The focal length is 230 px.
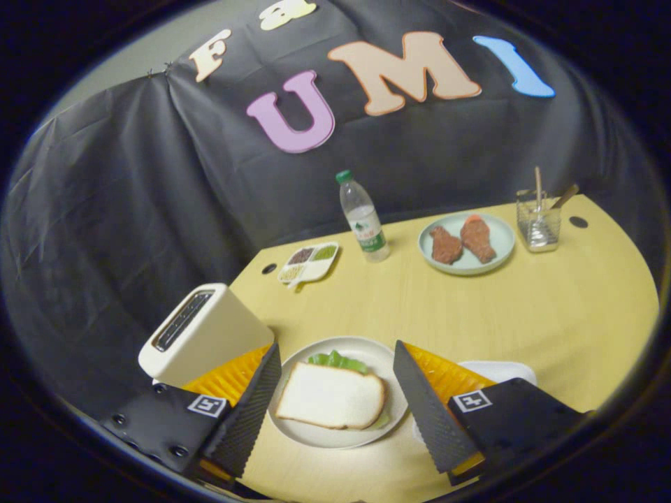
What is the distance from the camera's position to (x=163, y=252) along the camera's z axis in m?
0.698

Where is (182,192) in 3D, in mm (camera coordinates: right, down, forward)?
(-622, -281, 751)

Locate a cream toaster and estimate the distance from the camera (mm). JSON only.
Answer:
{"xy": [201, 334], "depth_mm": 265}

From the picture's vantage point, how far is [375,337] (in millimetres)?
340

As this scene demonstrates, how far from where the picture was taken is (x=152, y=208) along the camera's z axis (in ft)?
2.165

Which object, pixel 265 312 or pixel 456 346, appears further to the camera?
pixel 265 312

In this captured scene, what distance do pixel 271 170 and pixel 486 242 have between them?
712mm

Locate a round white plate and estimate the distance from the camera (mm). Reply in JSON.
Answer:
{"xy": [390, 402], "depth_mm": 217}

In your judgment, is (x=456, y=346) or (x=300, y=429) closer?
(x=300, y=429)

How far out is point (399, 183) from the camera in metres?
0.646

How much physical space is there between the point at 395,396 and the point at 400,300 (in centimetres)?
20.5

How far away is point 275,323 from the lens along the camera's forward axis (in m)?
0.452

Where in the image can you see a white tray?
(502,371)

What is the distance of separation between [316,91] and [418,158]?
0.379 meters

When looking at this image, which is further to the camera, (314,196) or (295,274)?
(314,196)

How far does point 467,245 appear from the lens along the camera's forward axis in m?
0.419

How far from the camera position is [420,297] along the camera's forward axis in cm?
37.8

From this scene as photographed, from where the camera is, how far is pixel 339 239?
67.7 centimetres

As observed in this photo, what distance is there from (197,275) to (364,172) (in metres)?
0.765

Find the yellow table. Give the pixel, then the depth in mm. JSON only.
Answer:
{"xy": [516, 307], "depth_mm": 266}

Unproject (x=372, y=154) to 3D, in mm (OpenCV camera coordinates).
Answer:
(105, -329, 611)

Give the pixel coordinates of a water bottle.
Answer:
(363, 217)
